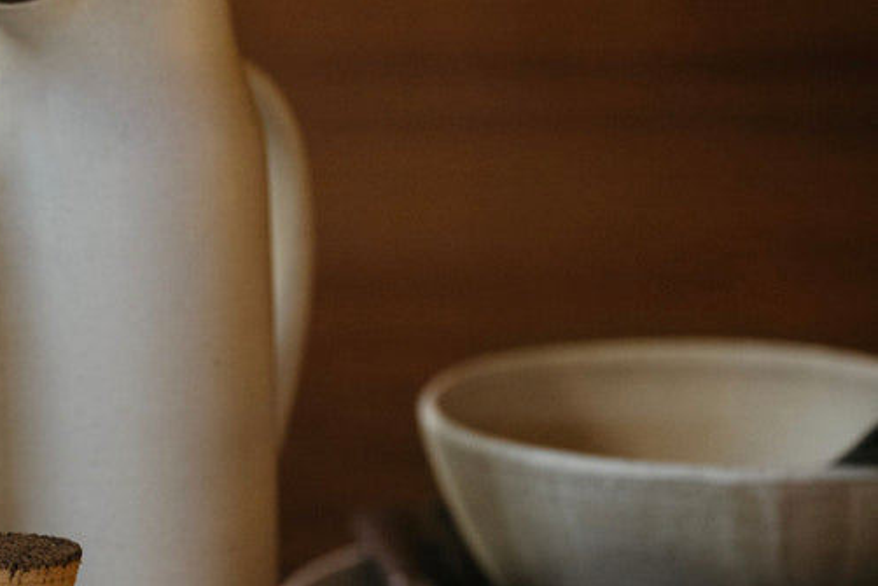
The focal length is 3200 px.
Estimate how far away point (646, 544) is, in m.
0.93
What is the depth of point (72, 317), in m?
0.86
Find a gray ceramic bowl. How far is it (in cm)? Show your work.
Pixel: (660, 480)
Endpoints: (429, 459), (875, 495)
Size in pixels = √((875 - 429)² + (495 - 459)²) = 447 px
True size ≈ 13.4 cm
Depth = focal length × true size / size in pixels = 3200 × 13.4 / 447 = 95.9 cm
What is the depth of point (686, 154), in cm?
126.7
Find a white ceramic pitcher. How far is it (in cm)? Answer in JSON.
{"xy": [123, 352], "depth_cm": 86.1}
